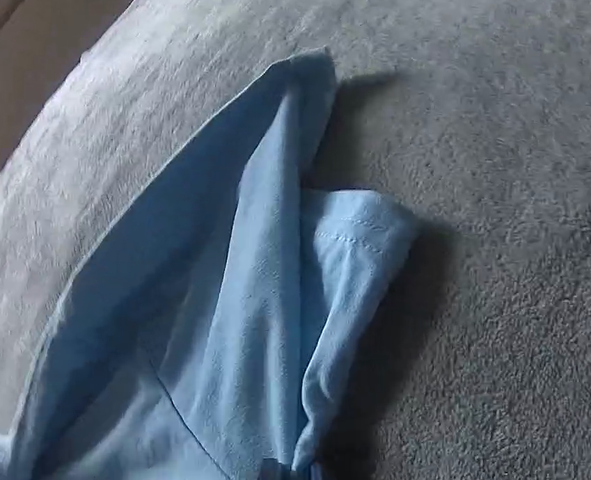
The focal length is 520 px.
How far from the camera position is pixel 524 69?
170 millimetres

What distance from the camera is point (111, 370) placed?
0.220m

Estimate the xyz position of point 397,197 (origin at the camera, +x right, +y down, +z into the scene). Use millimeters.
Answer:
(34, -15, 174)

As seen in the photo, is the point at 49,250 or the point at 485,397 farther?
the point at 49,250

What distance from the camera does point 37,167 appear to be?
19.25 inches

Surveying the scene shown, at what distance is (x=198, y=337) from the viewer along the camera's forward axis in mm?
194

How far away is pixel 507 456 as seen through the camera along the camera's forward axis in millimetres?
110

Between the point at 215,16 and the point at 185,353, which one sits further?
the point at 215,16

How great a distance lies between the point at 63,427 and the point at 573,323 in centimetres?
21.4

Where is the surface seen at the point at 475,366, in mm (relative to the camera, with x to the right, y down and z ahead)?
(47, 32, 128)

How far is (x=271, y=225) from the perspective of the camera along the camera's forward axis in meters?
0.182

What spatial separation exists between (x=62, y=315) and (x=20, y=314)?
160 mm

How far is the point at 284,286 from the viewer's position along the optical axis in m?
0.168

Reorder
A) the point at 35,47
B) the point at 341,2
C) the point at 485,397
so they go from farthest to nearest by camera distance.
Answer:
the point at 35,47, the point at 341,2, the point at 485,397

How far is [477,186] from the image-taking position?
0.157 meters

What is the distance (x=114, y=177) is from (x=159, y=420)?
0.213 meters

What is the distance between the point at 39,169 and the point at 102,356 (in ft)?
1.107

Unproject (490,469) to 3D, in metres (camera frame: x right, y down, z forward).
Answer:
(0.048, 0.054, 0.111)

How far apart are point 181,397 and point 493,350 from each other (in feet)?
0.334

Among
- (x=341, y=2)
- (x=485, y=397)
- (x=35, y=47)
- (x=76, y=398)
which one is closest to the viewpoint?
(x=485, y=397)

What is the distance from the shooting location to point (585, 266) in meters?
0.123

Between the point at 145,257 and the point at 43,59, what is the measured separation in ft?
3.885

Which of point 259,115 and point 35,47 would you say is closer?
point 259,115
